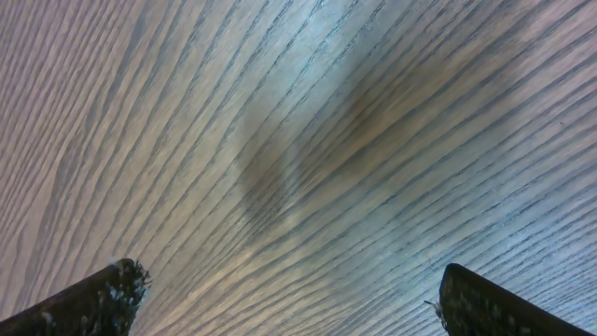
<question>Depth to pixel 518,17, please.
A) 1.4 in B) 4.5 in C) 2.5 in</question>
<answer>B) 4.5 in</answer>
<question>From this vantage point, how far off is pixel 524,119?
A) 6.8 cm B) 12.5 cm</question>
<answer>B) 12.5 cm</answer>
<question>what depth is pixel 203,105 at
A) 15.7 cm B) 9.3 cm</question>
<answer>A) 15.7 cm</answer>
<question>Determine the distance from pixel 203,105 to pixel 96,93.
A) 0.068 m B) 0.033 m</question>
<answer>A) 0.068 m</answer>
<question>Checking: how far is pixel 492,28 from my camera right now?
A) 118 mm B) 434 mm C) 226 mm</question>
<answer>A) 118 mm</answer>
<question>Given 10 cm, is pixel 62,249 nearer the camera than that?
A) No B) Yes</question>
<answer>A) No</answer>
